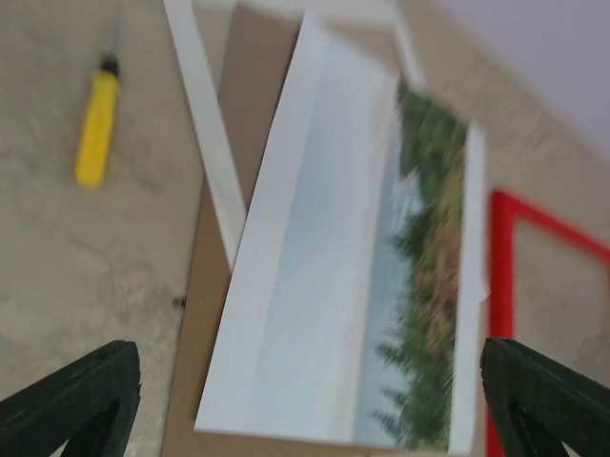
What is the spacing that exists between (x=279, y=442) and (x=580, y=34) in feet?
2.101

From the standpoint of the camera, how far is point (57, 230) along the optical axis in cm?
24.7

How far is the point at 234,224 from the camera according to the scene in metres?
0.309

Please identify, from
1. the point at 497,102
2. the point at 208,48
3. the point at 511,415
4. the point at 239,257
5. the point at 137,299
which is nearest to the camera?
the point at 511,415

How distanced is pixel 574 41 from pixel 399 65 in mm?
284

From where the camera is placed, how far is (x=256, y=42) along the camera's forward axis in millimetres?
357

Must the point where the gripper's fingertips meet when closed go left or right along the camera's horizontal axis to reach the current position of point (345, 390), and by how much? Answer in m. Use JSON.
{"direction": "right", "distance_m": 0.033}

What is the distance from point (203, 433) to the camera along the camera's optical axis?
0.265m

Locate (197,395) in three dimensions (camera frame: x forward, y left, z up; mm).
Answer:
(268, 79, -120)

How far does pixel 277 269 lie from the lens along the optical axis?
320 mm

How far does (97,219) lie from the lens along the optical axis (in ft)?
0.854

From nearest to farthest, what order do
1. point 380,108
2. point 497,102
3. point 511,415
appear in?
point 511,415
point 380,108
point 497,102

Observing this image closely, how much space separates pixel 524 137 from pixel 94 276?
0.609m

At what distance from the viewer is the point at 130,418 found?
92 millimetres

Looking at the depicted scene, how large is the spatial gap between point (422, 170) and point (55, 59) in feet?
1.194

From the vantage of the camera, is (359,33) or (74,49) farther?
(359,33)

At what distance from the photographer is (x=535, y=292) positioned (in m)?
0.505

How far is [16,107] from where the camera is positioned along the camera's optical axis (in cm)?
24.9

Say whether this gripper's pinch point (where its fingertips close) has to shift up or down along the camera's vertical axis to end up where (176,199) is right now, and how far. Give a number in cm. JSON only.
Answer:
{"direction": "up", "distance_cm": 5.7}

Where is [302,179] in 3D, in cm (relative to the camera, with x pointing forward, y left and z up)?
(35.1, 0.4, 4.7)

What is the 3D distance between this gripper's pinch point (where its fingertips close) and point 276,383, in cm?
22.3

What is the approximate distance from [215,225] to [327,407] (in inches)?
7.10

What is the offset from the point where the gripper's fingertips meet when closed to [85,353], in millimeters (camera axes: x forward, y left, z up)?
(145, 146, -47)

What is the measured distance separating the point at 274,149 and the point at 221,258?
0.113 m

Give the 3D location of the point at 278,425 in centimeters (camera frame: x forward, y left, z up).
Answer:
(29.2, 2.2, -15.4)

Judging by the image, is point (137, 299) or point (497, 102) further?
point (497, 102)

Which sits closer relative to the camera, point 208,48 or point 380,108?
point 208,48
